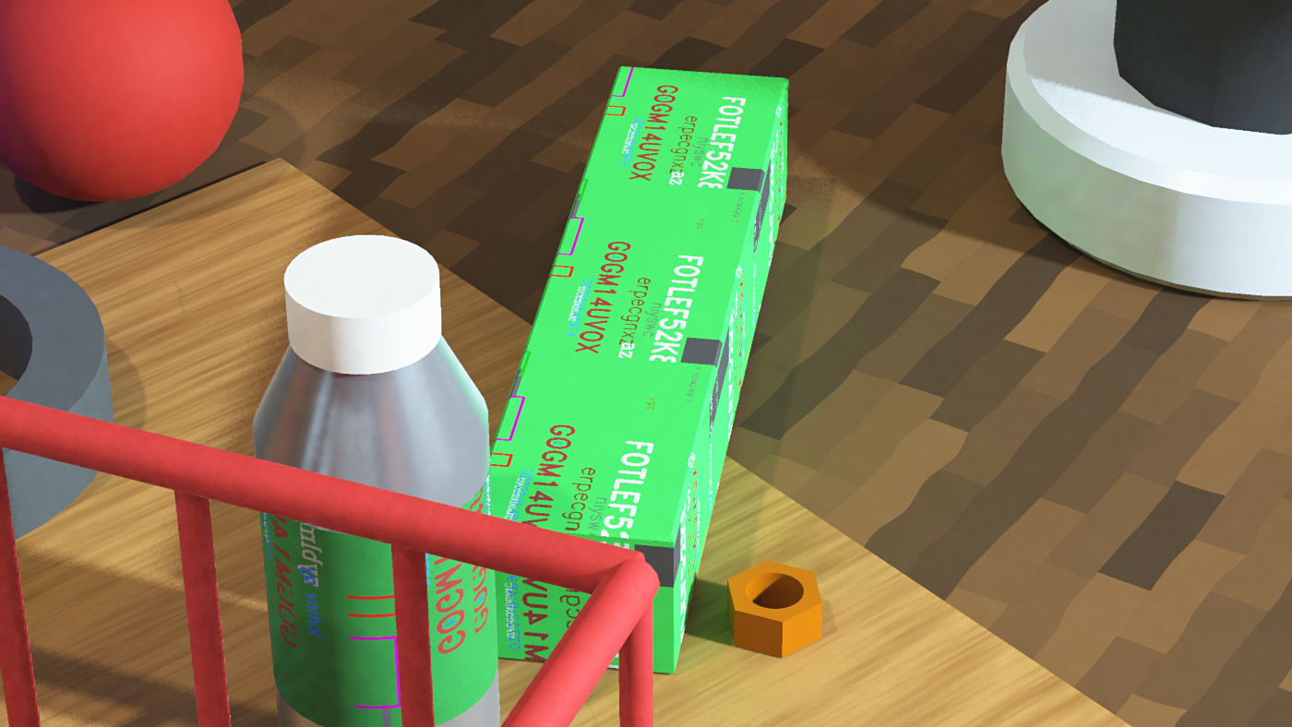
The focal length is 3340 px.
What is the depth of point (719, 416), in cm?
76.9
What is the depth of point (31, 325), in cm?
79.5
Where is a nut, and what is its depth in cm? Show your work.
Position in the image: (774, 609)
Edges: (727, 608), (821, 608)
Apparent span = 821 - 727 = 94 px
True span ~ 2.0 cm
Depth = focal length * true span / apparent span = 3340 * 2.0 / 94 = 71.1 cm
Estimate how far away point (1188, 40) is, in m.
0.846
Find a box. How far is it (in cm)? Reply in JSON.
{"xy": [643, 341], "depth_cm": 76.4}
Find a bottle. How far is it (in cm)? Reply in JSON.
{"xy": [386, 431], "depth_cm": 64.7}
